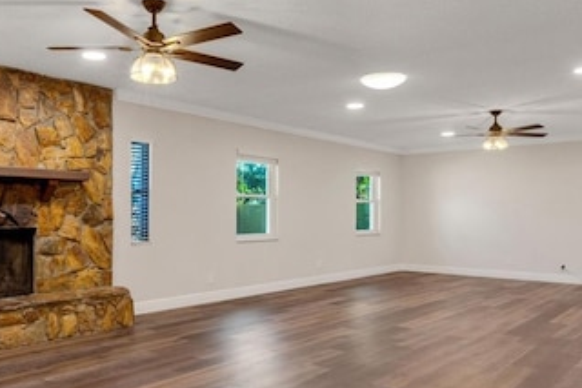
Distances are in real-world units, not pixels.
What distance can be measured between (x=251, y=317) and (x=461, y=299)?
125 inches

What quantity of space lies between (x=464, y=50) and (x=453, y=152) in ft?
21.2

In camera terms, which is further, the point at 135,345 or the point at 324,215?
the point at 324,215

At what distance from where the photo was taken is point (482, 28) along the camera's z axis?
13.5 feet

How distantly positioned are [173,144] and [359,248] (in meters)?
4.73

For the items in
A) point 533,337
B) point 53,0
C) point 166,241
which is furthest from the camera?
point 166,241

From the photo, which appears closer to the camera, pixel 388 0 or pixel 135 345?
pixel 388 0

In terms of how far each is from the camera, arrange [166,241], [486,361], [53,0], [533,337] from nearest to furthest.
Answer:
[53,0]
[486,361]
[533,337]
[166,241]

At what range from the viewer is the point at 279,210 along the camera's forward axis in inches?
323

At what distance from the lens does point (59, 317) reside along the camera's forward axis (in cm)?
480

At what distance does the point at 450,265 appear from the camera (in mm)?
10829

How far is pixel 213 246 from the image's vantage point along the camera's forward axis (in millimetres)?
7081

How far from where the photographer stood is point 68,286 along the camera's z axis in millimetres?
5291

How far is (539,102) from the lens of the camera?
22.1 ft

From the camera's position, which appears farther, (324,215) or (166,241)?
(324,215)

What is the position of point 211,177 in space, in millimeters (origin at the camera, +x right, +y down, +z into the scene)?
(-1079, -210, 7074)

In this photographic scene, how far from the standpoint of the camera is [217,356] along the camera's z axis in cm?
438

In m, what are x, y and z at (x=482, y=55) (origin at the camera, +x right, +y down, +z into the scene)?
(1.59, -1.16, 4.78)

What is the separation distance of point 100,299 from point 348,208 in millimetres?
5537

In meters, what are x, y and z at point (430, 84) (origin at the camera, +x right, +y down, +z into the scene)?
(1.40, -1.12, 5.77)

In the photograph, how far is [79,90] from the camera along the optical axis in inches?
218

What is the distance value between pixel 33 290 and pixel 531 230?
27.4 feet

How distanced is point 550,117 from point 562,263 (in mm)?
3120
